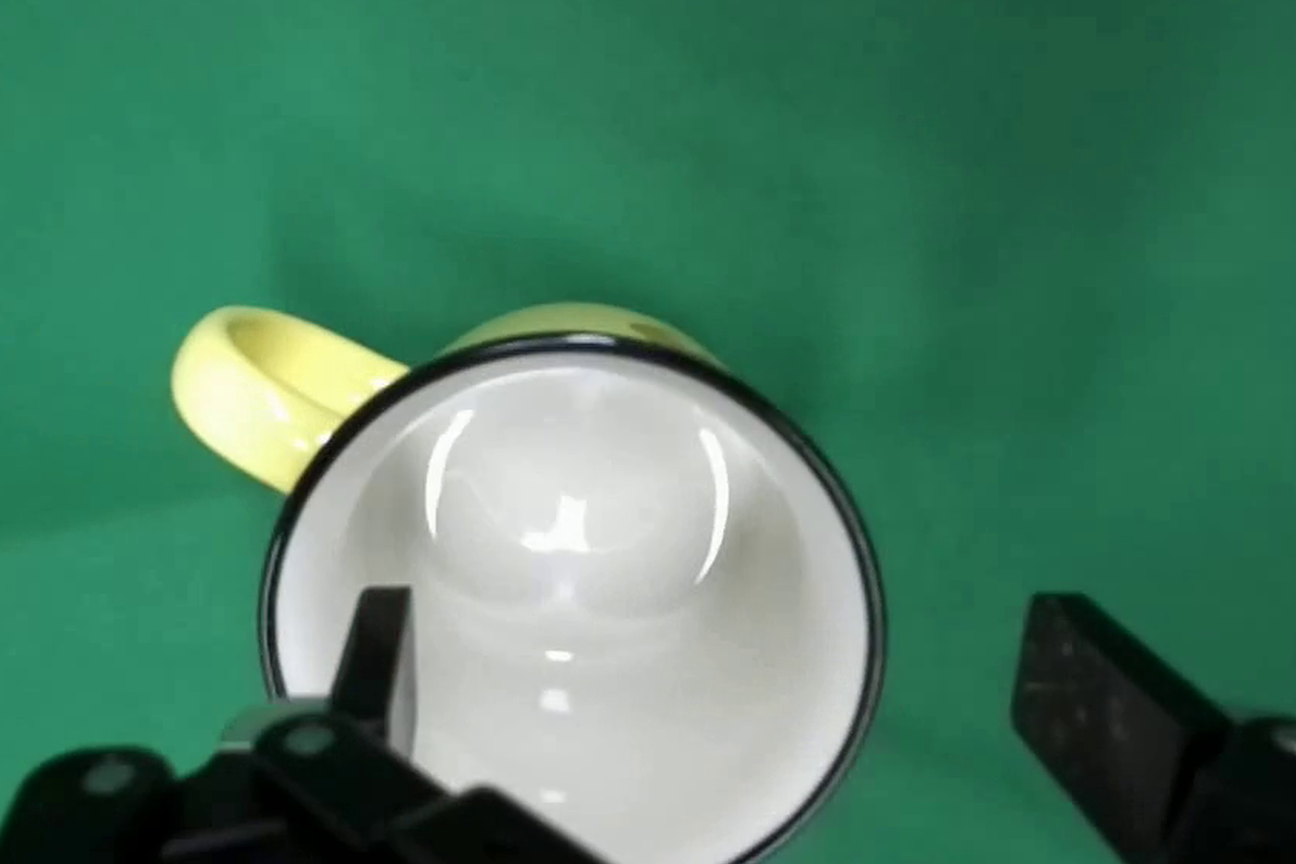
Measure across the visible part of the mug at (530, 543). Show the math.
Actual size ≈ 12.5 cm
Opposite edges: (172, 370), (874, 710)
Apparent size = √((874 - 172)² + (710 - 370)²) = 780 px
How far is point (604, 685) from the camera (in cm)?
23.4
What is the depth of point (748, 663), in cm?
21.6
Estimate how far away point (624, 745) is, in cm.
22.0
